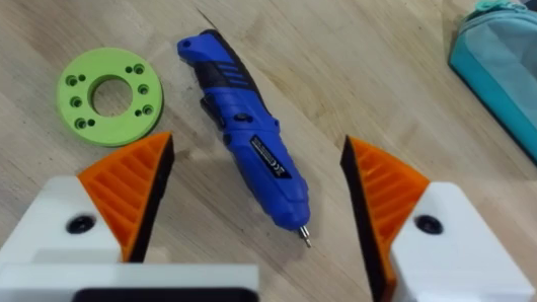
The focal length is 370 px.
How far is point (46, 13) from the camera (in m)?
0.331
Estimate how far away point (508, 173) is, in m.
0.433
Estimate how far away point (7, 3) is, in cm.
32.4
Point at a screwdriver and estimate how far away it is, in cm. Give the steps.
Position in the image: (246, 138)
Endpoints: (195, 35), (308, 234)
Size in pixels = sqrt((308 - 195)**2 + (234 - 35)**2) = 229 px
Physical size ~ 21.8 cm
Distance = focal length * physical size / size in pixels = 370 * 21.8 / 229 = 35.2 cm
